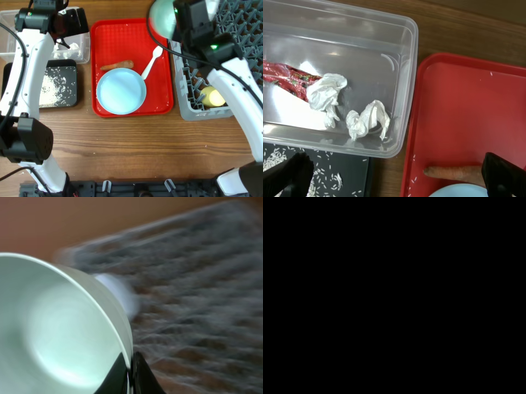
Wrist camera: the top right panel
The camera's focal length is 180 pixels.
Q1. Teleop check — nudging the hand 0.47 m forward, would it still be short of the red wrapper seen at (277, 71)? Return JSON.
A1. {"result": false}

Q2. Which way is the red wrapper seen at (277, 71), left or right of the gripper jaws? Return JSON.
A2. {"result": "left"}

